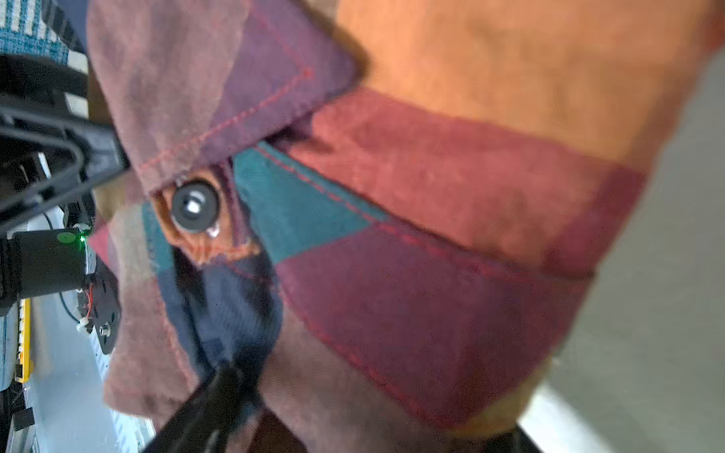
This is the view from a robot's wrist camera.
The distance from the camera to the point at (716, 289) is 3.4 inches.
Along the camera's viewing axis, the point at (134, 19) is 3.0 inches out.
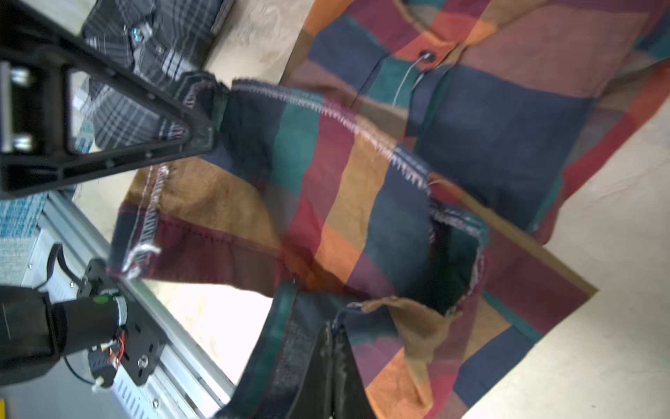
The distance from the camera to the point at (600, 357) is 6.1 inches.
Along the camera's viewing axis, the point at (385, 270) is 6.3 inches out.
